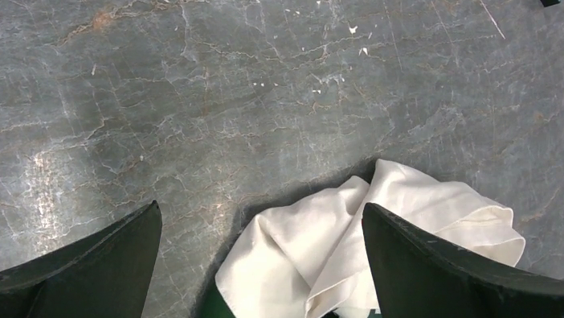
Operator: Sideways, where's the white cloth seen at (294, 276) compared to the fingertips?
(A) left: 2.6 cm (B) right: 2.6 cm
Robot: (B) right: 2.6 cm
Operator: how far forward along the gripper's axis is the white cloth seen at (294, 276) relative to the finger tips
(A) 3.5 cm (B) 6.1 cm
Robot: (A) 3.5 cm
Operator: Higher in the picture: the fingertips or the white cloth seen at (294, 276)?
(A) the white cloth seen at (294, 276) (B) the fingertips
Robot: (B) the fingertips
